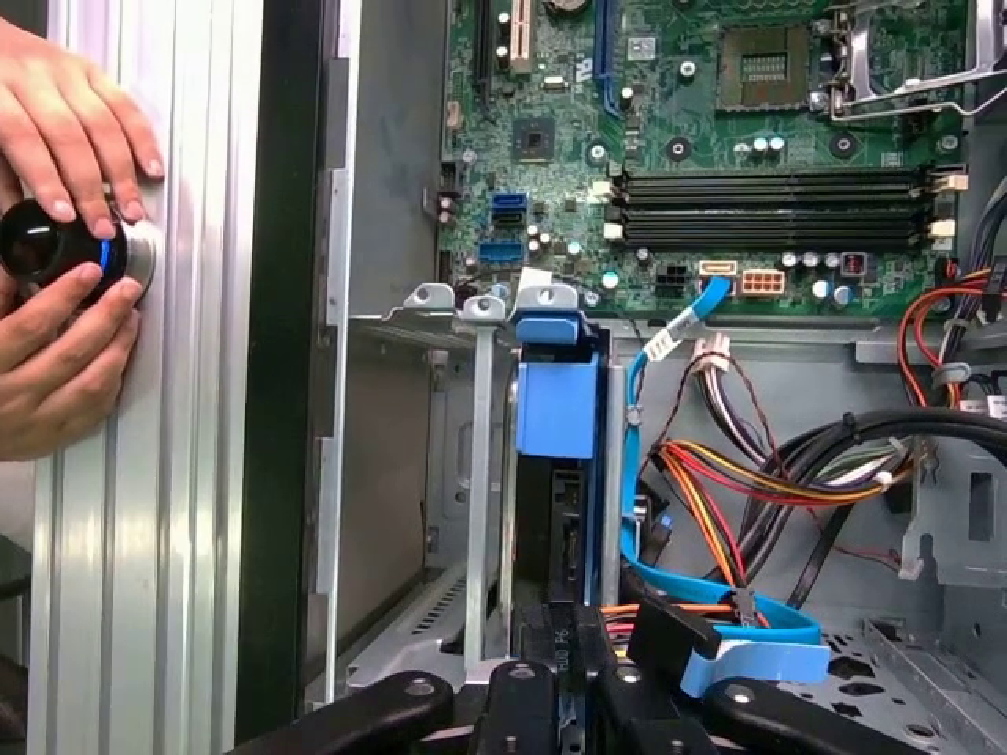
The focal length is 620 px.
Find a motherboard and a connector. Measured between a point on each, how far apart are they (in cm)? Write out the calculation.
Motherboard: pixel (645, 148), depth ≈ 30.8 cm
Connector: pixel (767, 283), depth ≈ 28.8 cm
Offset across the image ≈ 8.8 cm
Depth offset = 30.8 − 28.8 = 2.0 cm
Total distance = √(offset across the image² + depth offset²) = √(8.8² + 2.0²) = 9.0 cm
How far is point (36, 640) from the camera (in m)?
0.396
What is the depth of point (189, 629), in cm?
37.7
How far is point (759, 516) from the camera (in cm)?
25.4
